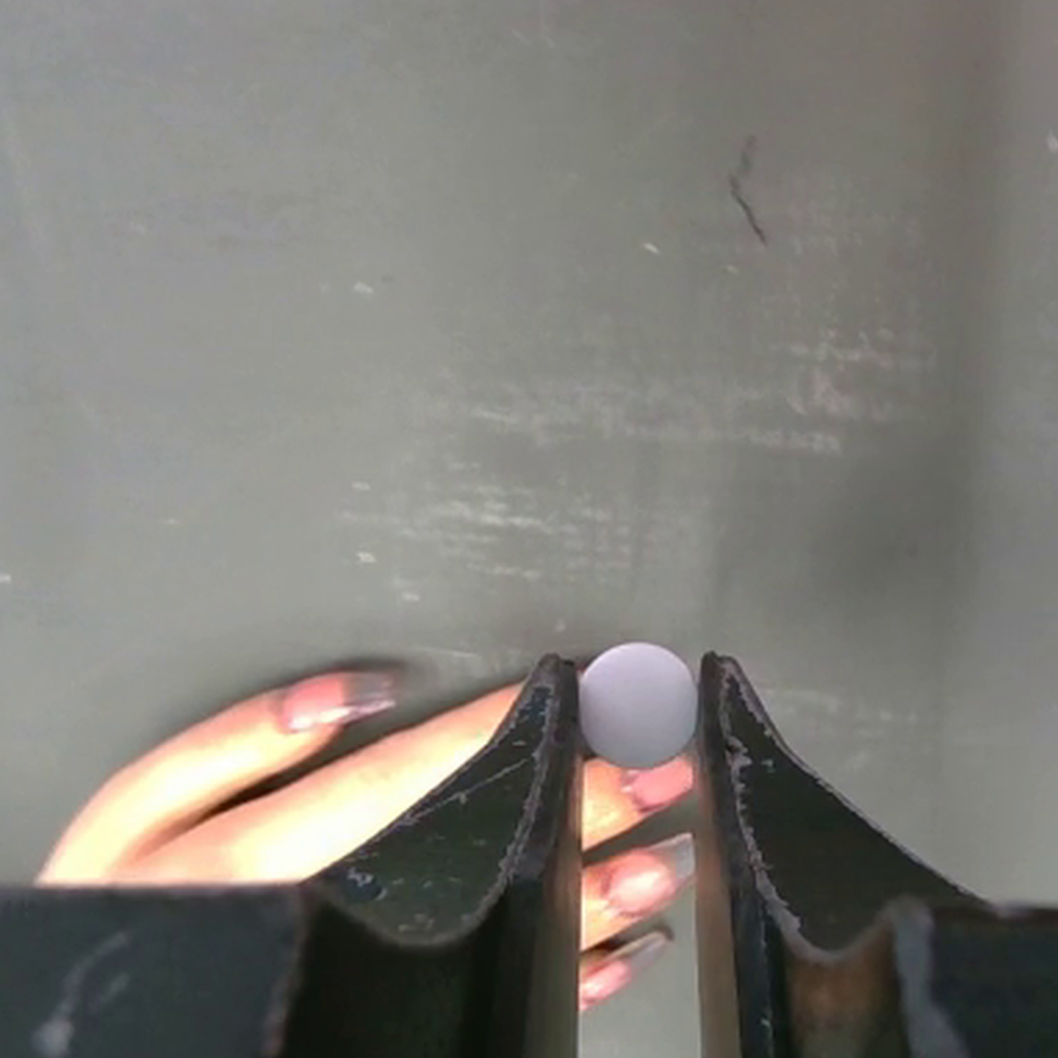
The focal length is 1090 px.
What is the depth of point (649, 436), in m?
0.191
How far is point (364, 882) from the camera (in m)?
0.076
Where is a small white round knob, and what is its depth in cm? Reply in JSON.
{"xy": [635, 691], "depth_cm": 13.5}
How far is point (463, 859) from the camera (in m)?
0.081
